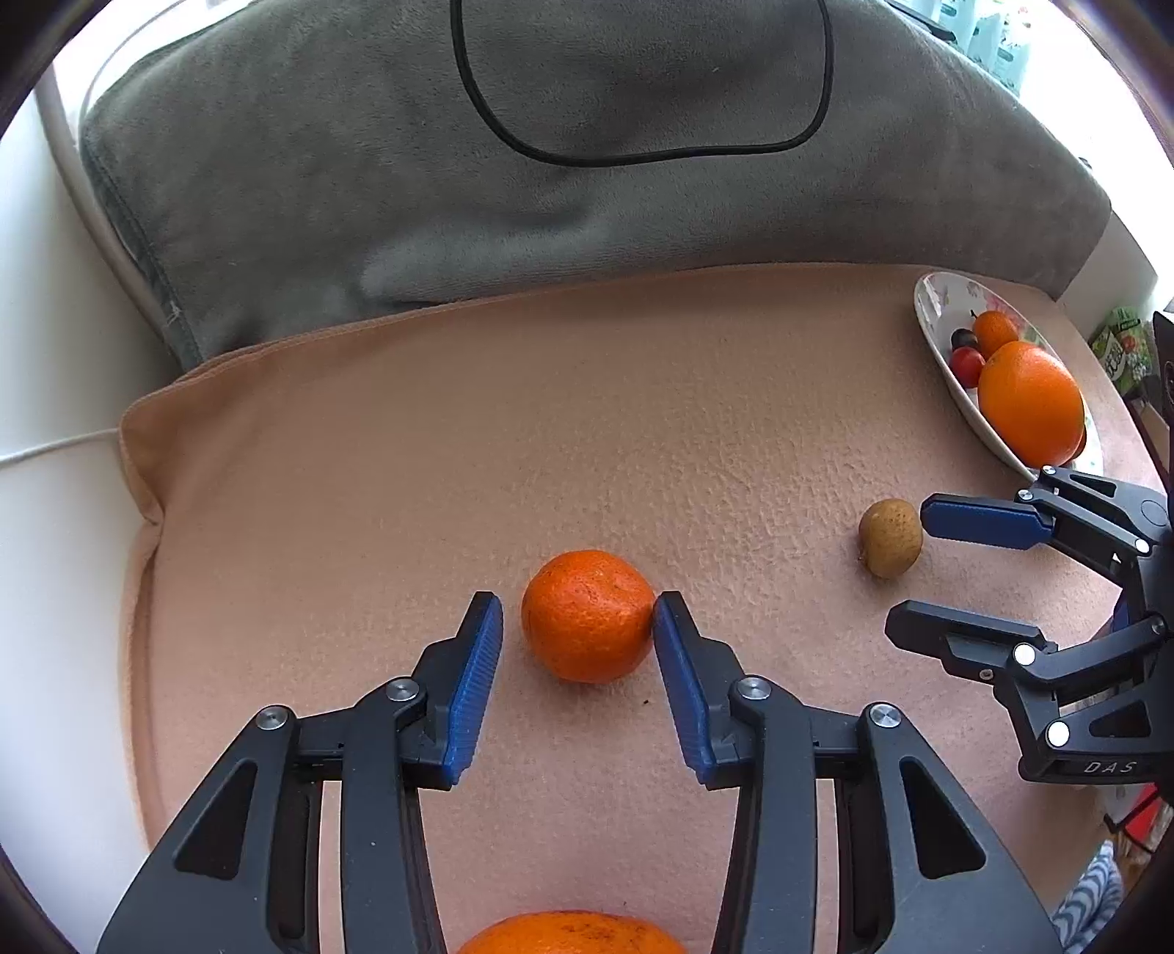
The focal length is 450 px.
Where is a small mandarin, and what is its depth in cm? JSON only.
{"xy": [588, 615], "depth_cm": 11.5}
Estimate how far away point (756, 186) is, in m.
0.160
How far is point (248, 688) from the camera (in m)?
0.126
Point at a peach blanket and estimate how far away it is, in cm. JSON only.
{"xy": [367, 456], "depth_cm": 17.3}
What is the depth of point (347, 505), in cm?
16.3
